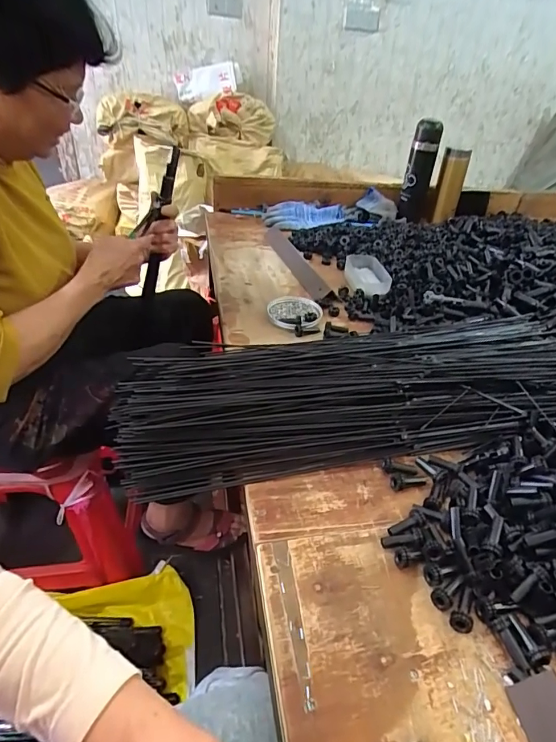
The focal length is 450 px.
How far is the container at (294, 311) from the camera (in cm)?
76.3
